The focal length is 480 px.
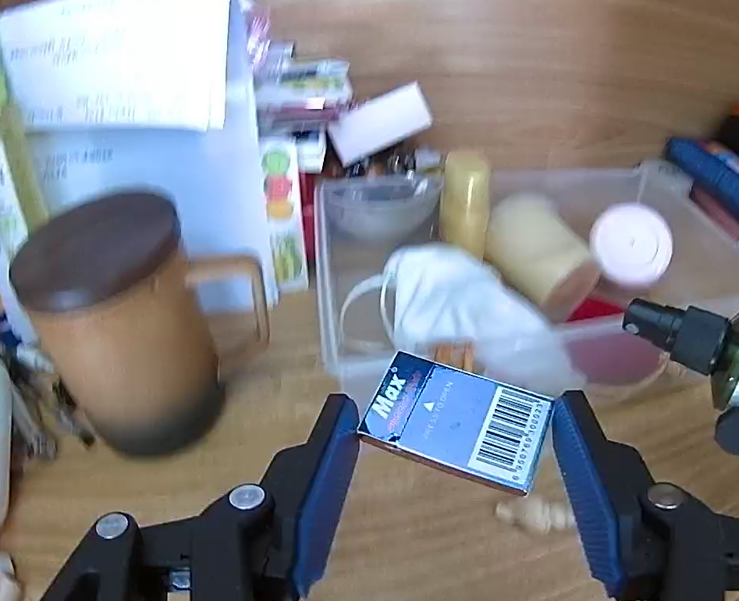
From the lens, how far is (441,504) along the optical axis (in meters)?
0.213

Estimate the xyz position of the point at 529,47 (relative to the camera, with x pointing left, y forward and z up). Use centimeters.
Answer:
(-13.6, 37.0, 22.9)

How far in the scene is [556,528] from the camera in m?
0.193

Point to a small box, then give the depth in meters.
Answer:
[458,421], 0.118 meters

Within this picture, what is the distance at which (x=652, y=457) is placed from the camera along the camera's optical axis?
0.710ft

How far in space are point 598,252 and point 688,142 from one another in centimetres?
26.7

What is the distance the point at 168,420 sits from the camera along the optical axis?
219mm

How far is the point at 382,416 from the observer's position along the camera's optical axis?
0.123 m

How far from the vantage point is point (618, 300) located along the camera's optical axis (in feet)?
1.025

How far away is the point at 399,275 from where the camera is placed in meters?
0.233

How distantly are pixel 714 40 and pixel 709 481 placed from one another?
1.537 ft

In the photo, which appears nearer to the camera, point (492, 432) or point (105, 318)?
point (492, 432)

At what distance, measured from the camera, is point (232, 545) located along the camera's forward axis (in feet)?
0.229

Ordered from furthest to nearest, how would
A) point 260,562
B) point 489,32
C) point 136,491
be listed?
1. point 489,32
2. point 136,491
3. point 260,562

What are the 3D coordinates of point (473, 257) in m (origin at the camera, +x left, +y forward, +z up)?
(-0.059, 0.268, 0.024)

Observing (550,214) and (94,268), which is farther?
(550,214)

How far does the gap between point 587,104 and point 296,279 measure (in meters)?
0.327

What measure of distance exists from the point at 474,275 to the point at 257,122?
158 millimetres
